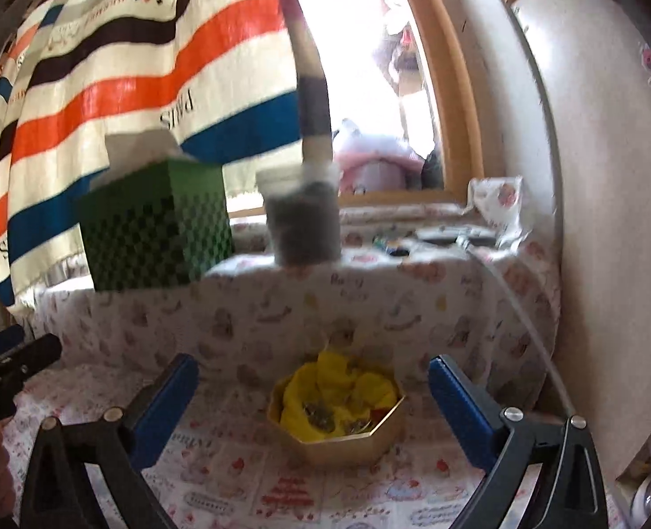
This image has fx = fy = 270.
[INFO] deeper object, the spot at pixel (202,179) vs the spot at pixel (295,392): spot at pixel (202,179)
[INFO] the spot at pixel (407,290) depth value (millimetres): 250
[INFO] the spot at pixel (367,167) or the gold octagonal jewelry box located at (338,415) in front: gold octagonal jewelry box located at (338,415)
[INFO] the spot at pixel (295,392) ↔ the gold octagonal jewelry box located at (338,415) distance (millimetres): 49
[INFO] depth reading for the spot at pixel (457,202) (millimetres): 375
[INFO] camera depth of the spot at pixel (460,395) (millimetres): 74
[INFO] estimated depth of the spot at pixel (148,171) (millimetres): 220
